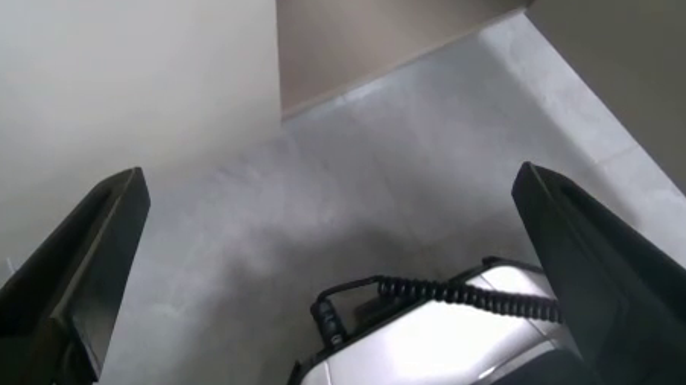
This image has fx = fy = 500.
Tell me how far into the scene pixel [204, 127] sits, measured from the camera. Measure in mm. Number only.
516
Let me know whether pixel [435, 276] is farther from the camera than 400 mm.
Yep.
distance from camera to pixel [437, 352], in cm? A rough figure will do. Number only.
51
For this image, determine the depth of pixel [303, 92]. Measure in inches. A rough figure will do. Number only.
26
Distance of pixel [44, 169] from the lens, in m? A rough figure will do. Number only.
0.42
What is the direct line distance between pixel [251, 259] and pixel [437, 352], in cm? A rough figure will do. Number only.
33
